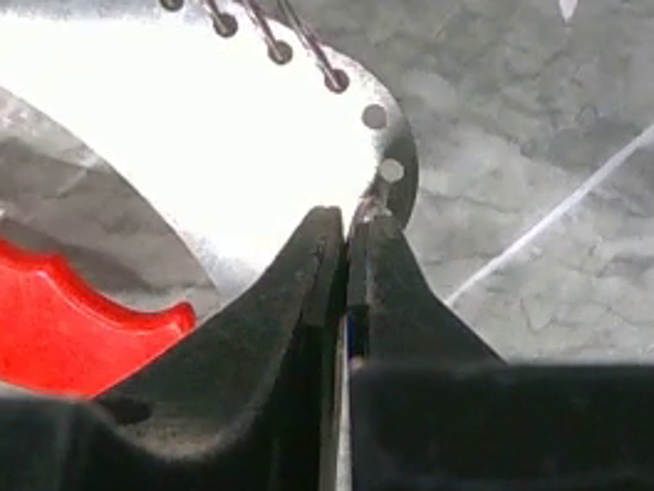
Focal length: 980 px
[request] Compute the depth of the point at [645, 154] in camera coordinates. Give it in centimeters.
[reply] 20.2 centimeters
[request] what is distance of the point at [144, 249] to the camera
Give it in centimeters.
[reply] 20.7 centimeters
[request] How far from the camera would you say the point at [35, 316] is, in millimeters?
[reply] 201 millimeters
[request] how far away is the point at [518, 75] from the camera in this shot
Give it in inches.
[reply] 7.6 inches
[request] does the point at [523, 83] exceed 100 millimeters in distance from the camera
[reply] Yes
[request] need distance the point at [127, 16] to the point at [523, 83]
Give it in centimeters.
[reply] 7.9 centimeters
